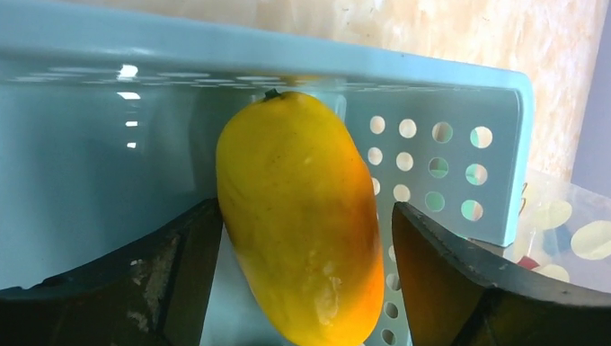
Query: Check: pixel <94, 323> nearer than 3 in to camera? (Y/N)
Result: Y.
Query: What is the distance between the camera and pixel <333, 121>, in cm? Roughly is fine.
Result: Around 13 cm.
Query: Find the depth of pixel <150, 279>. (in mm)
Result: Around 85 mm.
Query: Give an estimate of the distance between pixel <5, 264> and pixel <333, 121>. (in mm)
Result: Around 105 mm.
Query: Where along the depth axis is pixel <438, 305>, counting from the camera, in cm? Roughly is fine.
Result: Around 10 cm.
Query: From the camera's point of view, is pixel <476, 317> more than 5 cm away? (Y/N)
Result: Y.
